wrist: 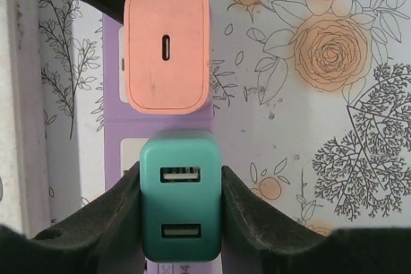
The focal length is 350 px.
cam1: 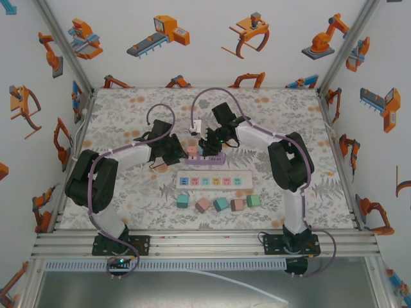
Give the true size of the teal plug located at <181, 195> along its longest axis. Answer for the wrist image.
About 4.0 centimetres, I think.
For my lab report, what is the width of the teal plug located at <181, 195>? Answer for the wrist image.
Probably around 2.5 centimetres.
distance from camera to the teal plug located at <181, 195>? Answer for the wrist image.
That's 10.9 centimetres.
